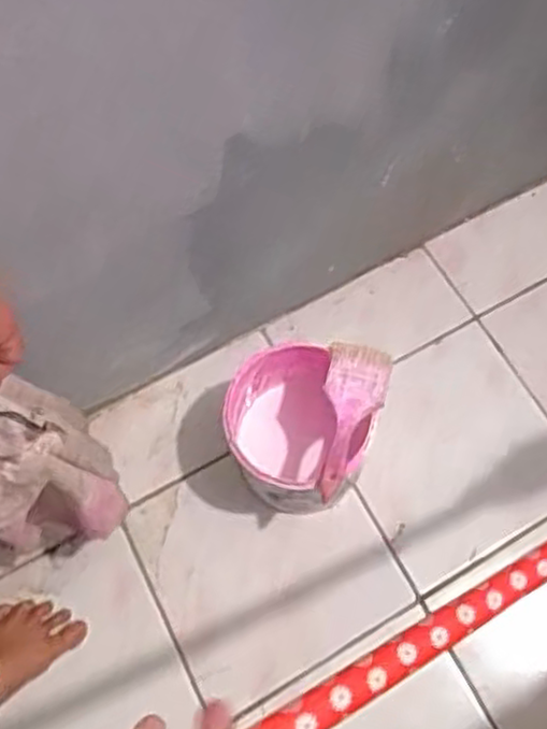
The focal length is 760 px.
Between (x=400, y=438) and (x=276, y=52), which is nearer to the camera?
(x=276, y=52)

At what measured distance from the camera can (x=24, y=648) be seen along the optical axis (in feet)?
3.095

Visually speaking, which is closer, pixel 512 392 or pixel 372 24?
pixel 372 24

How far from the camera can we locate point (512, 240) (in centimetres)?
117.7

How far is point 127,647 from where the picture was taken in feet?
3.092

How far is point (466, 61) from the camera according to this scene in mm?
802

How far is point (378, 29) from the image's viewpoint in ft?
1.976

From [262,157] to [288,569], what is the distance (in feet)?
1.745

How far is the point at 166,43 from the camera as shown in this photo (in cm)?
51.7

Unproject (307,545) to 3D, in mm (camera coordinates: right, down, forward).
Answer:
(45, 229, 996)

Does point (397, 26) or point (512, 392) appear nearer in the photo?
point (397, 26)

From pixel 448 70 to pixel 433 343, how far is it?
1.339 feet

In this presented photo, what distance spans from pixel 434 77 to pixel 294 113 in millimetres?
196

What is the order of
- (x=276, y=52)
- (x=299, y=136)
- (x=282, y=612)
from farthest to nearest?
(x=282, y=612), (x=299, y=136), (x=276, y=52)

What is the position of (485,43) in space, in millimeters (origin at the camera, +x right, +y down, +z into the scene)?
(234, -356, 802)

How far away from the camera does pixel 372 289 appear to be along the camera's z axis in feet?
3.645

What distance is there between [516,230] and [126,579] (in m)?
0.764

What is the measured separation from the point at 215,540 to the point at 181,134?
556mm

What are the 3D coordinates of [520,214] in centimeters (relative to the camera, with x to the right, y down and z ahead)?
(39.5, -23.9, 117.5)

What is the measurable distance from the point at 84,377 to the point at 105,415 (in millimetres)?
128

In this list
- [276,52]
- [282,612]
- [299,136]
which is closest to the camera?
[276,52]

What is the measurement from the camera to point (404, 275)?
1.110m

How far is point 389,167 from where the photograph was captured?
858mm
